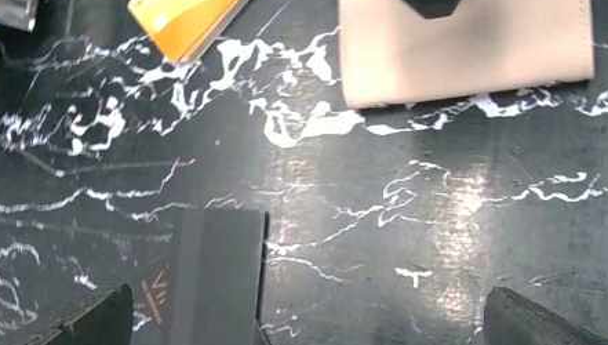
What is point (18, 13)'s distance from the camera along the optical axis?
1.231 ft

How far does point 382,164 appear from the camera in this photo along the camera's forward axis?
0.909ft

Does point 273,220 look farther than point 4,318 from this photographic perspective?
No

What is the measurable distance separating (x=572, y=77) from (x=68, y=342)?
0.214 meters

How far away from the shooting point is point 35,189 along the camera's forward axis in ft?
1.201

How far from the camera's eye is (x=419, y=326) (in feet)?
0.834

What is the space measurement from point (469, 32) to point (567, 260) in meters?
0.103

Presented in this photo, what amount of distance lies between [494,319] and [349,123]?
162 millimetres

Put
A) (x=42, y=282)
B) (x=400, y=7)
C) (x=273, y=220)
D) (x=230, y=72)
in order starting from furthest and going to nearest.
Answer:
(x=42, y=282) > (x=230, y=72) > (x=273, y=220) > (x=400, y=7)

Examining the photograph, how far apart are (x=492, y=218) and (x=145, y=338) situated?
0.188 m

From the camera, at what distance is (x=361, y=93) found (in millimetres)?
280

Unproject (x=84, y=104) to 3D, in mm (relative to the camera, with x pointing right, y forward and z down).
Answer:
(-131, 363, -40)

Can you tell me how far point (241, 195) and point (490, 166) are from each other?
123mm

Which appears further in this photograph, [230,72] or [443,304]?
[230,72]

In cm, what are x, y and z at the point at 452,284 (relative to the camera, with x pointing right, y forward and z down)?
(6.4, 25.2, 4.8)

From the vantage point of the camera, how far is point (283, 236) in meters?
0.290

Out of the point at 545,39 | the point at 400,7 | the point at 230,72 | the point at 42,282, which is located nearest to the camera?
the point at 545,39

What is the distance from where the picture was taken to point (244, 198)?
0.304 m

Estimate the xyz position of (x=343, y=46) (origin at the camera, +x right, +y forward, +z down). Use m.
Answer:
(0.019, 0.286, -0.058)

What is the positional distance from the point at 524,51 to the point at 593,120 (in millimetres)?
40

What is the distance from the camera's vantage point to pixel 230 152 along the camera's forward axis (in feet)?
1.026

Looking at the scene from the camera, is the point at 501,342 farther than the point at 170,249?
No

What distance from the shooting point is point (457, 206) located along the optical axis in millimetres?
259
